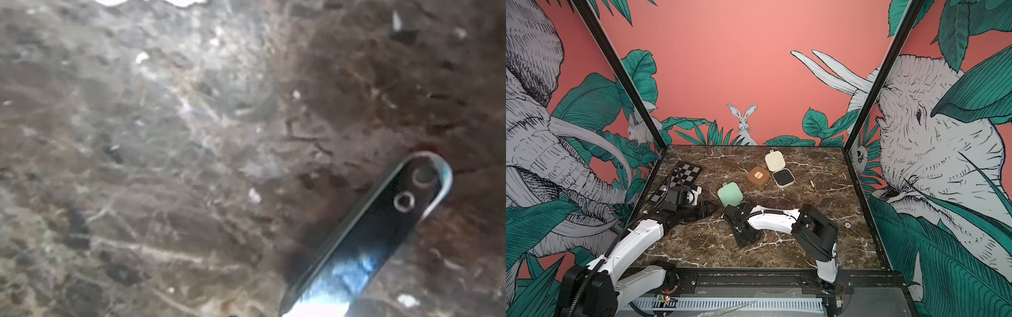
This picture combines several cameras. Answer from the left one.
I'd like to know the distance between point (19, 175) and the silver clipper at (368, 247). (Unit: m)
~0.090 m
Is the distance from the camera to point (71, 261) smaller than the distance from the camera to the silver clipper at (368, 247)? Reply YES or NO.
NO
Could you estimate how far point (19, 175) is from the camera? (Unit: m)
Estimated at 0.120 m.
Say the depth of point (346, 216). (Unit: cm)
Its depth is about 9.8 cm.
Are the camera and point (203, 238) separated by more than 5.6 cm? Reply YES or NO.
YES
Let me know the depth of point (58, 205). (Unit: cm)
Maybe 12.2 cm.
